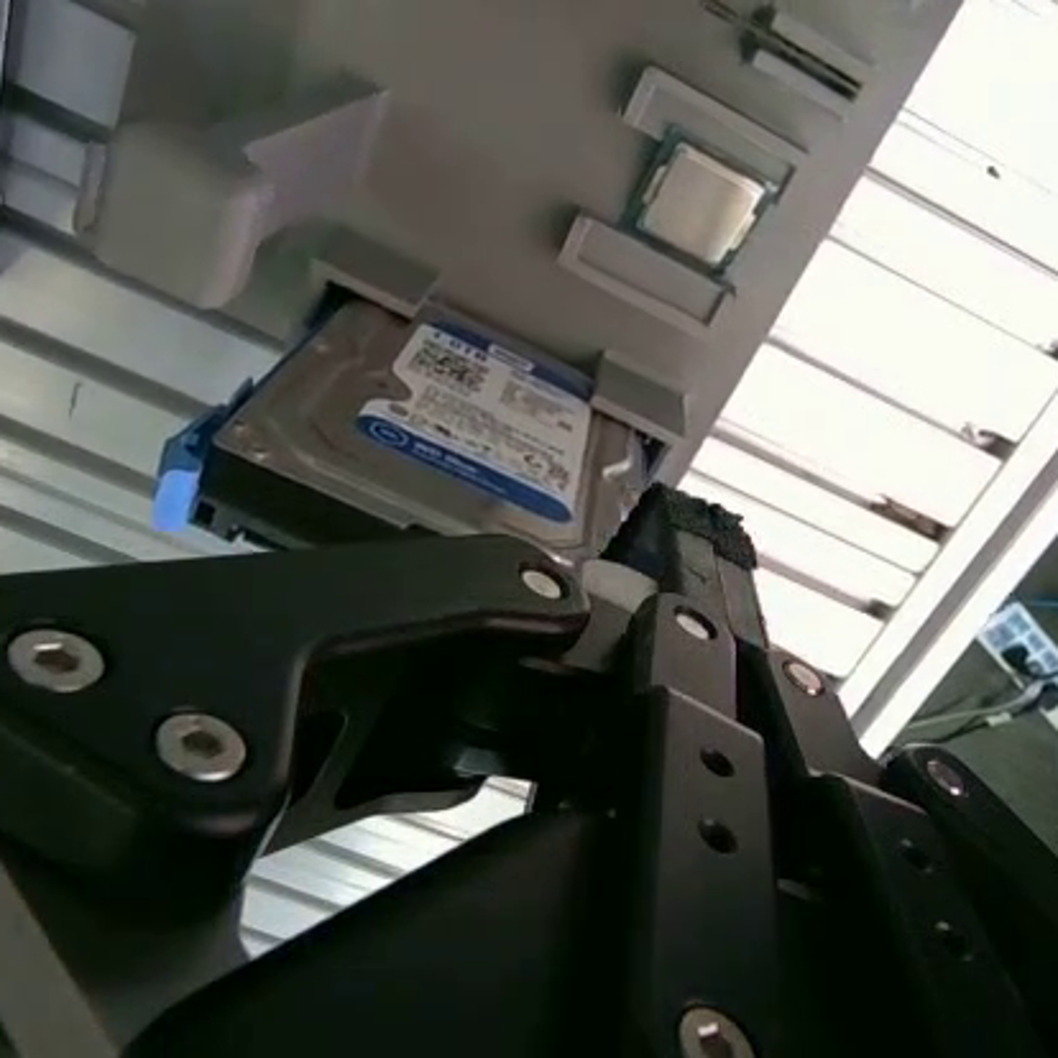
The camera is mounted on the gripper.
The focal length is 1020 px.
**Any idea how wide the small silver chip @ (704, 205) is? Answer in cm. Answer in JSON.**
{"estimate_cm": 3.5}

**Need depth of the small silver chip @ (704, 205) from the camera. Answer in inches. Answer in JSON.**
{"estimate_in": 12.4}

